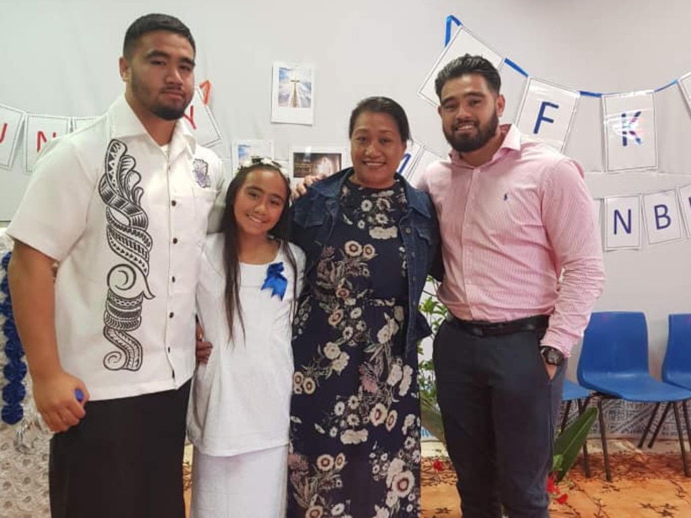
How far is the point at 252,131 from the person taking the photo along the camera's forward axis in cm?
287

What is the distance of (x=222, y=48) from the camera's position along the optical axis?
2.79 meters

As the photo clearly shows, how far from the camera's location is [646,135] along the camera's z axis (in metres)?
3.11

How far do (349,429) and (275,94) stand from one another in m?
1.91

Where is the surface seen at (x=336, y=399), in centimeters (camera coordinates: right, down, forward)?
(-3, 42, 159)

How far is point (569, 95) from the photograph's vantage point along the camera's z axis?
3.06m

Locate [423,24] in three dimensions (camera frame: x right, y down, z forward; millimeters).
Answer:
(427, -1283, 2934)

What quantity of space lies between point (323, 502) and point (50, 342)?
90cm

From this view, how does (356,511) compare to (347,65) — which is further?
(347,65)

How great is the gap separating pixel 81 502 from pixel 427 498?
1713mm

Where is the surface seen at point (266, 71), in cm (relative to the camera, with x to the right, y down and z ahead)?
(-42, -99, 284)

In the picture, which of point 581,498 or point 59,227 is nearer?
point 59,227

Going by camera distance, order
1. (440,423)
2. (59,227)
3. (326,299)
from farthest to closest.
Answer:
(440,423), (326,299), (59,227)

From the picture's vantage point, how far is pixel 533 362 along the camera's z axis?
155 centimetres

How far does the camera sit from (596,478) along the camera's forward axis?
9.00 ft

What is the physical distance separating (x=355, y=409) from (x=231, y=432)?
37cm

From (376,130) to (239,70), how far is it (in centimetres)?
153

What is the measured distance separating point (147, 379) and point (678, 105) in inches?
127

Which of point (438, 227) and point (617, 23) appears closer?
point (438, 227)

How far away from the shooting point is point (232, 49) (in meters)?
2.80

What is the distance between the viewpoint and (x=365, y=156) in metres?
1.60

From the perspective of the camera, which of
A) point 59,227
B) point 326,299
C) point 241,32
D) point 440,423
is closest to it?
point 59,227

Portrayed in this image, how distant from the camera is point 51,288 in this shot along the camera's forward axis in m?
1.20
